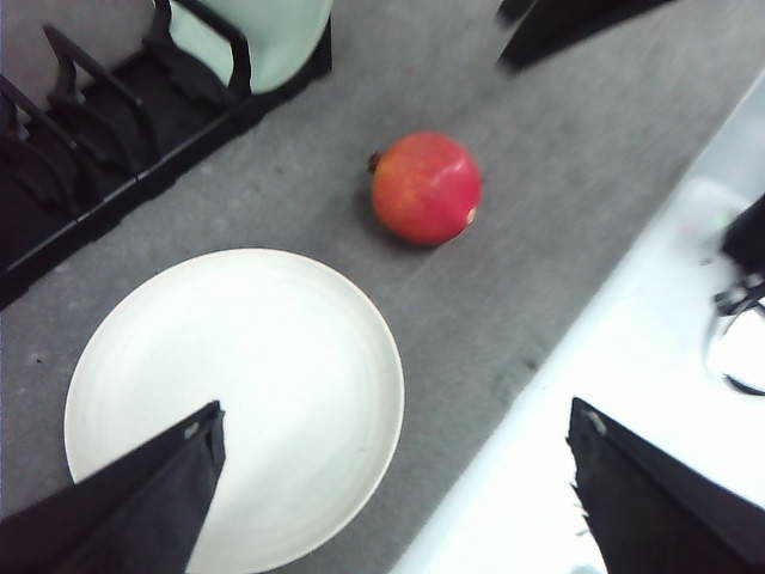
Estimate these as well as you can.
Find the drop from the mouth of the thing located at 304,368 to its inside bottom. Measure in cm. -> 2.0
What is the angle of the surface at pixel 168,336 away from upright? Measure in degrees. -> 71
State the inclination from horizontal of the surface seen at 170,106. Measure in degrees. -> 3
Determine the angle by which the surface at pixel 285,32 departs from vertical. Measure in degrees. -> 33
